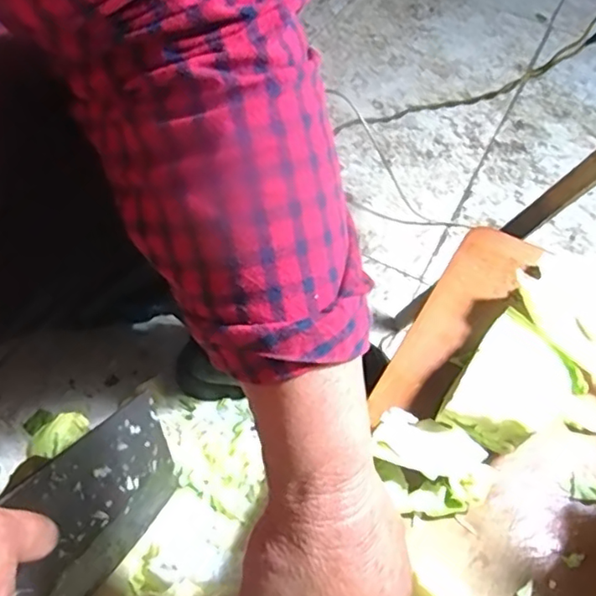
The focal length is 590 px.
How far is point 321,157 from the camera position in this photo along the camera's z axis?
0.24 metres

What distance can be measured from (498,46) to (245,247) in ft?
3.62

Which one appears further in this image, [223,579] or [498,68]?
[498,68]

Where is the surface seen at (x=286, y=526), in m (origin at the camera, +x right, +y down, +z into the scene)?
(-0.005, 0.099, 0.255)

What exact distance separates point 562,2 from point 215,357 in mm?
1299

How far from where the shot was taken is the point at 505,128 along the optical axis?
1006 millimetres

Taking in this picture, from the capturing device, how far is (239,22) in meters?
0.21

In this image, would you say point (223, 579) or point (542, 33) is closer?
point (223, 579)

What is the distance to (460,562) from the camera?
360 millimetres

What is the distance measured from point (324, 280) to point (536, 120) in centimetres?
92.8

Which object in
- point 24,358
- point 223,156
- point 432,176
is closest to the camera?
point 223,156

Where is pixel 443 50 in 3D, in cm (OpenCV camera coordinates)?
(26.9, -45.8, 110.4)

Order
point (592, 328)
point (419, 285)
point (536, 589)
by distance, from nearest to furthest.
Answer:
point (536, 589)
point (592, 328)
point (419, 285)

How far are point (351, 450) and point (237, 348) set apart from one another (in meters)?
0.07

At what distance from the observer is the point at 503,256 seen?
1.693 feet

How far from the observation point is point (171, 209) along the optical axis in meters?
0.23

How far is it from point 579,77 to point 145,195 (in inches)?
43.58

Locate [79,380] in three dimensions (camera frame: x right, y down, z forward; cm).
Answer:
(-25.8, 9.8, 69.3)

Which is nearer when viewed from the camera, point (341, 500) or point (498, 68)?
point (341, 500)

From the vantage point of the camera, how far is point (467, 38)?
1.15m

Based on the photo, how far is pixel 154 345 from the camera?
728 mm

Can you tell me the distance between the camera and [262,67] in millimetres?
217

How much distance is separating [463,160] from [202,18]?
0.83 m
